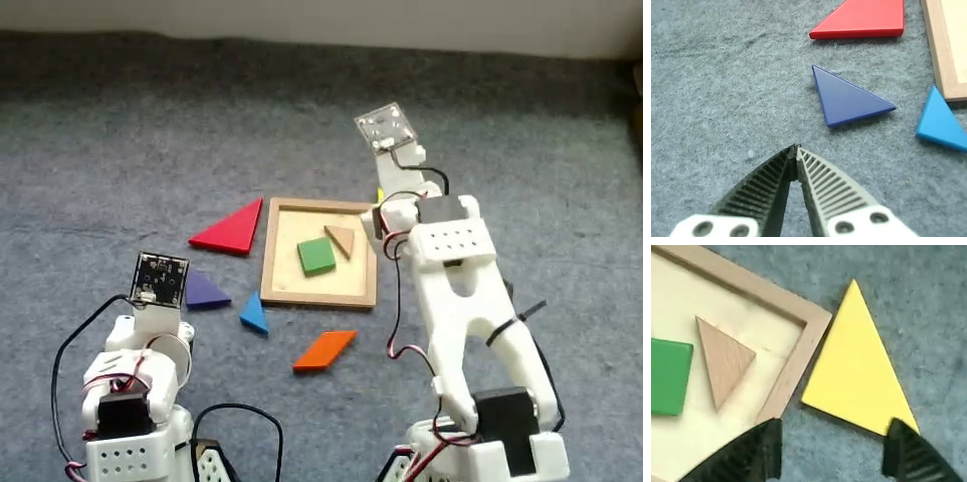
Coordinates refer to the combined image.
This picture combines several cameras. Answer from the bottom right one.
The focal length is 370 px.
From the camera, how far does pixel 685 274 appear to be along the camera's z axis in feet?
0.606

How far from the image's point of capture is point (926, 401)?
0.199m

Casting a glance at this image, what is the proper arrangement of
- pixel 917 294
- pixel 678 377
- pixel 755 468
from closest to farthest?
pixel 755 468 → pixel 678 377 → pixel 917 294

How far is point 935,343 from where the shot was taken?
20.1 cm

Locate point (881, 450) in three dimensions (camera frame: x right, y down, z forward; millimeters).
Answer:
(38, 45, 195)

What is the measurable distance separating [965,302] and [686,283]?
14.8cm

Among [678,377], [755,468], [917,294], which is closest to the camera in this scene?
[755,468]

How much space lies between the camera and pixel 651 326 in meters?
0.182

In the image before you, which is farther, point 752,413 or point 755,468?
point 752,413

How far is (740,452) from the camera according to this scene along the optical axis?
10.6 centimetres

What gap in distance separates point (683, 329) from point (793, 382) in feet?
0.199

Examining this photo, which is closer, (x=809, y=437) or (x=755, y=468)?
(x=755, y=468)

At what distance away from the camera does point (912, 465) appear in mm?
101

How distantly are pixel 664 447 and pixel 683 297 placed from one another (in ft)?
0.243

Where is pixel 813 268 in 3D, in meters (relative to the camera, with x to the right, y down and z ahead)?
(0.002, -0.050, 0.195)

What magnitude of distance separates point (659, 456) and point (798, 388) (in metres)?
0.075

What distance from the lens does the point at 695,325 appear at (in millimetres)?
184

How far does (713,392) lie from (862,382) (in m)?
0.072

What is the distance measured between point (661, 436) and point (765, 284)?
89 mm

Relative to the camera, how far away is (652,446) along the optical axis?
0.589ft

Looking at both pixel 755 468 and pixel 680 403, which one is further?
pixel 680 403

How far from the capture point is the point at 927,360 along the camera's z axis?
0.656ft

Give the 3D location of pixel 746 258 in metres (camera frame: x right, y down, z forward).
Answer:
(-0.032, -0.054, 0.191)
